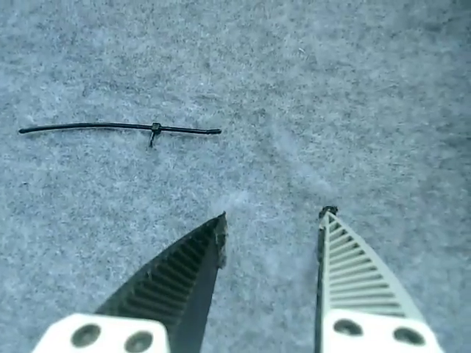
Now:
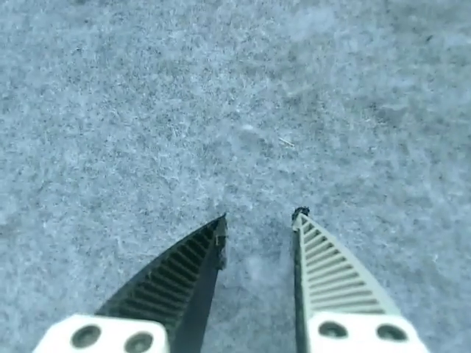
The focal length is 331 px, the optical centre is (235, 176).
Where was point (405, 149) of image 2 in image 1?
[297, 306]
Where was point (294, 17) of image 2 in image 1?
[219, 185]
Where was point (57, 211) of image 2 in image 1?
out of view
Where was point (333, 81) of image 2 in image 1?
[246, 244]
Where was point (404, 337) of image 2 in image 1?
on the gripper
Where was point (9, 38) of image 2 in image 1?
out of view
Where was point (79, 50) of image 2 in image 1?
[26, 184]
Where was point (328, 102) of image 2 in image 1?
[242, 261]
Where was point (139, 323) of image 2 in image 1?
on the gripper
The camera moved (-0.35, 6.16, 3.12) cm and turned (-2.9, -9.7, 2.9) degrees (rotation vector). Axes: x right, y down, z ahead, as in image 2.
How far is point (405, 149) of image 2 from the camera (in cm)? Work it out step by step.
Match in image 1: (297, 306)
Lens distortion: small
Without the rotation = (297, 306) rotated by (2.9, 9.7, -2.9) degrees = (362, 288)
Parallax in y = 288 - 149 = 139 px
Pixels from centre = 288 - 176 = 112 px
Depth = (focal length × move down - pixels from centre × move ahead) / parallax = (331 × 6.16 - 112 × 3.12) / 139 = (2038.96 - 349.44) / 139 = 1689.52 / 139 = 12.2 cm
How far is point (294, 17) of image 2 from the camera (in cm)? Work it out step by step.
Match in image 1: (219, 185)
Lens distortion: small
Without the rotation = (219, 185) rotated by (2.9, 9.7, -2.9) degrees = (275, 168)
Parallax in y = 168 - 17 = 151 px
Pixels from centre = 168 - 176 = -8 px
Depth = (focal length × move down - pixels from centre × move ahead) / parallax = (331 × 6.16 - (-8) × 3.12) / 151 = (2038.96 - (-24.96)) / 151 = 2063.92 / 151 = 13.7 cm
